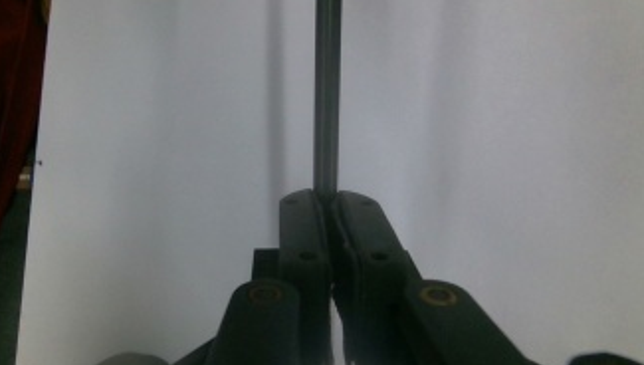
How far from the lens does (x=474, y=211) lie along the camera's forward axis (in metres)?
0.167

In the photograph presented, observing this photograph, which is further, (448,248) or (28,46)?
(28,46)

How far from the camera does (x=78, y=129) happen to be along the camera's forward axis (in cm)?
16.9

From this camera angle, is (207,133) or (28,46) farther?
(28,46)

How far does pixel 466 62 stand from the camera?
0.172 meters

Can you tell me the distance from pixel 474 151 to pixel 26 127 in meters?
0.230

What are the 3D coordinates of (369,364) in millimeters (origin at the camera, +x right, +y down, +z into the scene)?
(8, 33, 77)

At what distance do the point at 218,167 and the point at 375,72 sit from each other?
72 millimetres

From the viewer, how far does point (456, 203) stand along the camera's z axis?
0.550ft

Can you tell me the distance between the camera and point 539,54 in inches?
6.75

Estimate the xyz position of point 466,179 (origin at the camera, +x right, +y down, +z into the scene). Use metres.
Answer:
(0.054, -0.001, 0.168)

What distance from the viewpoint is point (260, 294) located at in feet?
0.228

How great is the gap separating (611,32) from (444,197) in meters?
0.087

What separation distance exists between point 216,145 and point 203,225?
32 millimetres

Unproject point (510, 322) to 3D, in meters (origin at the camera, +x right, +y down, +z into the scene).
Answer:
(0.070, 0.052, 0.164)

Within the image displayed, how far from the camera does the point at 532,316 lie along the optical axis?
164mm

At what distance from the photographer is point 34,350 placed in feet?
0.532

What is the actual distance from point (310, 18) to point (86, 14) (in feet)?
0.305

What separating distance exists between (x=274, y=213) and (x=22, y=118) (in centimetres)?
16.4

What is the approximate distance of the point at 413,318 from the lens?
66mm
